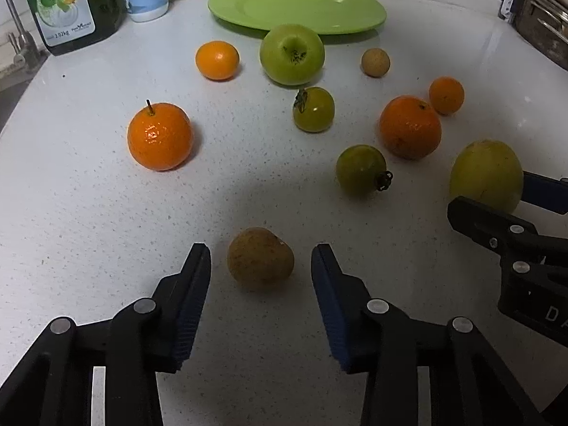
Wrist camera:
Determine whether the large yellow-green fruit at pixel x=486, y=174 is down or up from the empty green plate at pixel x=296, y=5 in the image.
Down
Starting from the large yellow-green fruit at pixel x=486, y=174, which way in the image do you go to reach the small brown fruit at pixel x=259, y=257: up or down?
Down
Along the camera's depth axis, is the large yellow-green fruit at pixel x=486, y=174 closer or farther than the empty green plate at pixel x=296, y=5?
Closer
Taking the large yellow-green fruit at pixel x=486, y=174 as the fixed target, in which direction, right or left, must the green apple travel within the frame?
Right
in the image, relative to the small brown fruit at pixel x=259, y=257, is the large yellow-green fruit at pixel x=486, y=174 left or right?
Right
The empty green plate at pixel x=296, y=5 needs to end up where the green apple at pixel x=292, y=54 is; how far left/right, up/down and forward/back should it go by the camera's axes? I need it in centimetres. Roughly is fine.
2 centimeters to the left, then 14 centimeters down, then 14 centimeters back
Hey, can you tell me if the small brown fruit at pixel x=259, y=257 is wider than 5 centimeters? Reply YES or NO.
NO
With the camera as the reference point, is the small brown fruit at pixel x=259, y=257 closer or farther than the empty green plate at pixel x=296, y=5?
Closer
